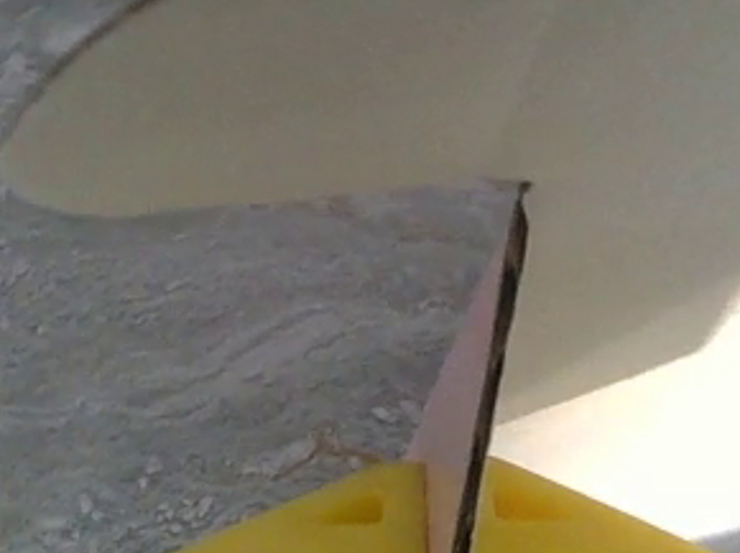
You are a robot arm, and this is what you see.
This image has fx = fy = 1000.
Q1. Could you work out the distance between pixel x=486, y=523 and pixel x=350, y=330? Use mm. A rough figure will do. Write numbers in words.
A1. one hundred thirty-four millimetres

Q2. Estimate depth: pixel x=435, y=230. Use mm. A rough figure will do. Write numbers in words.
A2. two hundred eighteen millimetres

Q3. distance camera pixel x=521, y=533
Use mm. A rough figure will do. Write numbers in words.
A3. seventy-eight millimetres

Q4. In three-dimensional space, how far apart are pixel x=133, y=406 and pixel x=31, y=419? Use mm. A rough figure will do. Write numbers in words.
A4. nineteen millimetres

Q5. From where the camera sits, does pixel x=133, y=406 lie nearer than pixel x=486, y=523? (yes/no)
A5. no

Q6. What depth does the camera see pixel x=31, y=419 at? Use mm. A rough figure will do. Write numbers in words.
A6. two hundred millimetres

